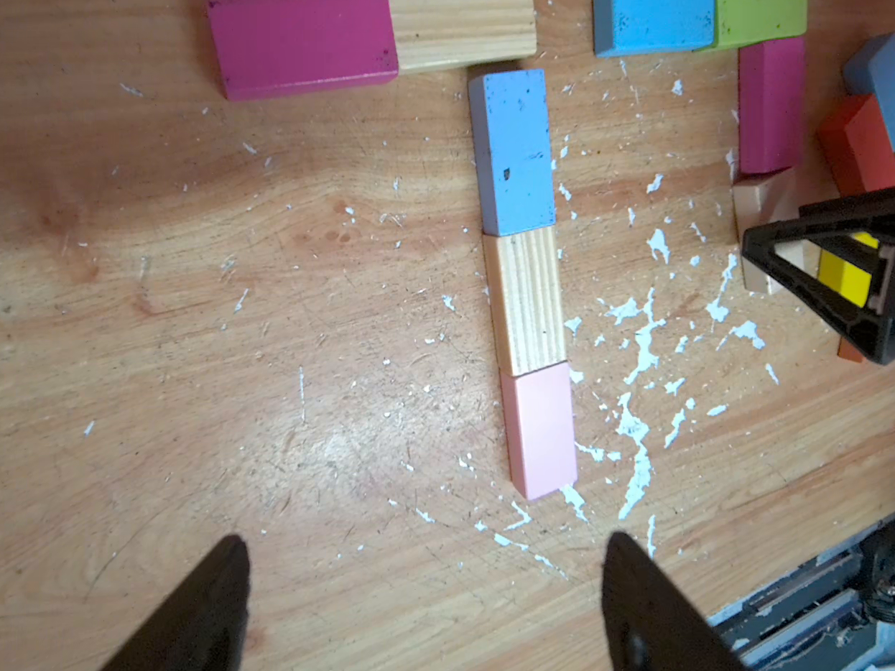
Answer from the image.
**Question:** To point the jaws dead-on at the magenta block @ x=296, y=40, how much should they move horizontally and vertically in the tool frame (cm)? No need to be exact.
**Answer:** 4cm left; 8cm up.

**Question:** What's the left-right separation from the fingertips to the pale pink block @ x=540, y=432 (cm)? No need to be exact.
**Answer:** 5cm right.

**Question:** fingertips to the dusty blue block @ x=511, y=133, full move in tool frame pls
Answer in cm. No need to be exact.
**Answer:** 3cm right; 5cm up; 14cm forward.

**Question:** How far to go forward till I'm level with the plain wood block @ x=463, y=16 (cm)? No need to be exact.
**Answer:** 14cm.

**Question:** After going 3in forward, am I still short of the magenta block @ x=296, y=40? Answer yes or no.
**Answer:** Yes.

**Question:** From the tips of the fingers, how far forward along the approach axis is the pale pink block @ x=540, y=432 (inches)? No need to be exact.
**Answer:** 4in.

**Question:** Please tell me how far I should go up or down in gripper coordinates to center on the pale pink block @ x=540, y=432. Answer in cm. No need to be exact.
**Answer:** 7cm down.

